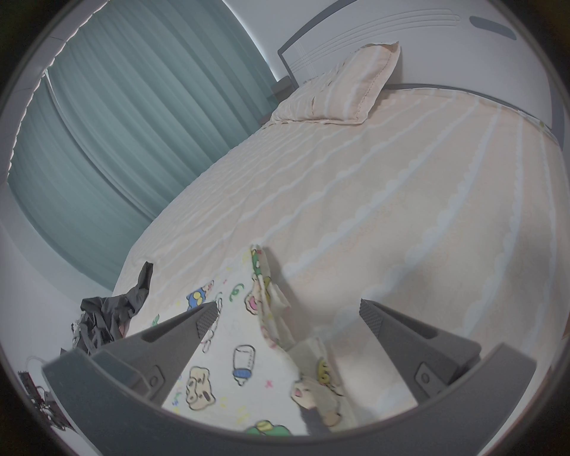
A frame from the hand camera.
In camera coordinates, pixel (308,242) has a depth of 18.5 cm.
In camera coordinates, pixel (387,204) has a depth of 16.0 cm.
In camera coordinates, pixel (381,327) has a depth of 6.2 cm.
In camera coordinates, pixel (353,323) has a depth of 10.9 cm.
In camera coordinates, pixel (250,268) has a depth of 16.5 cm.
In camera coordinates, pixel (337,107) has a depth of 36.8 cm.
